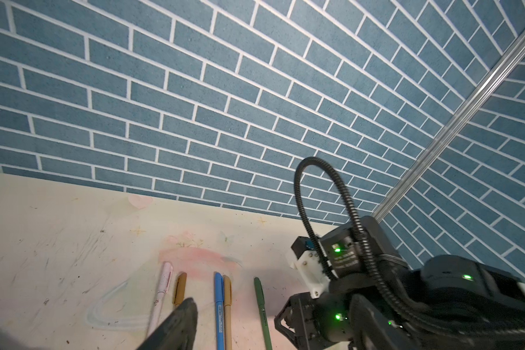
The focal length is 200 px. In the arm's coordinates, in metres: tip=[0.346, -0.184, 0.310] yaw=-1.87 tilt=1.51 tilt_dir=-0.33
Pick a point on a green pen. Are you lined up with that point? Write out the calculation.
Green pen: pixel (257, 281)
Where the gripper would land if it went straight down: below the image
Gap right in the image ≈ 0.098 m
Gap up in the image ≈ 0.231 m
Image right, in the arm's axes = (cos(yaw), sin(yaw)) = (cos(-1.87), sin(-1.87)) = (-0.295, -0.956)
Image up, in the arm's axes = (-sin(yaw), cos(yaw)) = (0.956, -0.295)
Move = gap right * image right + gap up * image up = 0.098 * (-0.295, -0.956) + 0.231 * (0.956, -0.295) = (0.192, -0.162) m
Goal = tip + move = (0.346, -0.184) + (0.192, -0.162) = (0.538, -0.346) m
Length of the move = sqrt(0.192^2 + (-0.162)^2) = 0.251 m
Lined up (within 0.02 m)? 0.251 >= 0.02, so no
